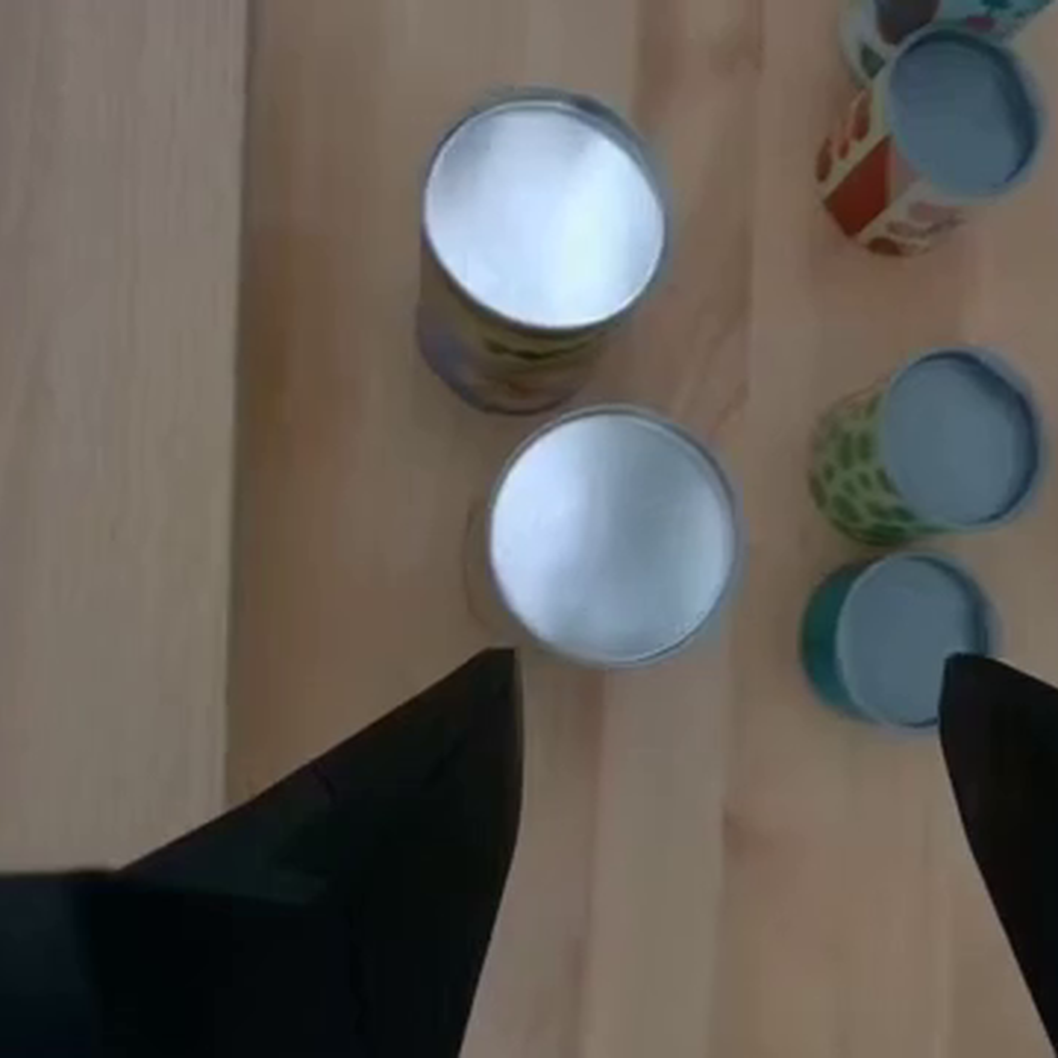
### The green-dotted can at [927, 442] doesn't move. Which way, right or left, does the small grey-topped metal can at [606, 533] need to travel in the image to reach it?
right

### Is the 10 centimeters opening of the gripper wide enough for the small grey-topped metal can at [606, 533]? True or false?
true

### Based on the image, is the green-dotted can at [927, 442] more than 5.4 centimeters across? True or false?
true

